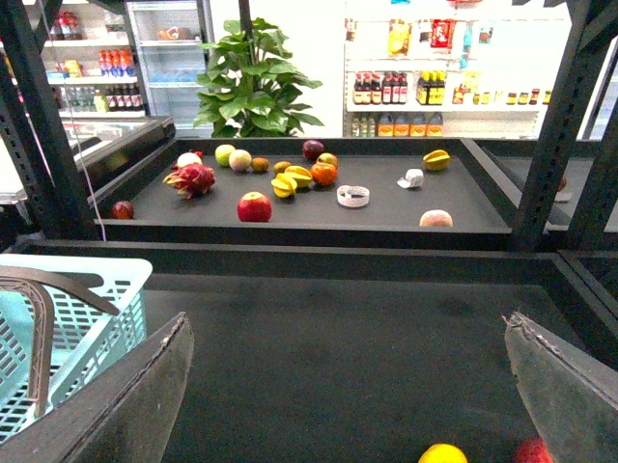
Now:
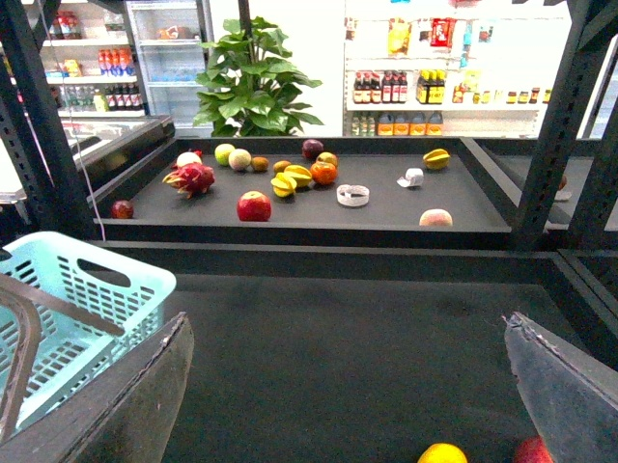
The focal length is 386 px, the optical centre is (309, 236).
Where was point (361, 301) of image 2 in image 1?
[361, 302]
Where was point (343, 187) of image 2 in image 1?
[343, 188]
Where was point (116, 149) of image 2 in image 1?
[116, 150]
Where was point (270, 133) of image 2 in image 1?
[271, 134]
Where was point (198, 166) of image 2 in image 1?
[198, 167]
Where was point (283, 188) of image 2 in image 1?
[283, 189]
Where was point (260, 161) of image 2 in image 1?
[260, 162]
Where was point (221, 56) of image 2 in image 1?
[222, 57]
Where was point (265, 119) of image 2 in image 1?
[265, 119]
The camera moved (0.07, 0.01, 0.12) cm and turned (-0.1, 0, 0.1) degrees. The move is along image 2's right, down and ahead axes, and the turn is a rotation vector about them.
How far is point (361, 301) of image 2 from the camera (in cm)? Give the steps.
In image 1: (361, 302)
Lens distortion: small
Without the rotation = (361, 302) rotated by (0.1, 0, -0.1) degrees = (361, 301)
Parallax in x = 361 - 361 = 0 px, too small to triangulate
Estimated depth: about 77.8 cm
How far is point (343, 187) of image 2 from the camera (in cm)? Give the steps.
In image 1: (343, 188)
Lens distortion: small
Without the rotation = (343, 188) rotated by (0.1, 0, -0.1) degrees = (343, 187)
Parallax in x = 343 - 343 = 0 px, too small to triangulate
Estimated depth: about 118.6 cm
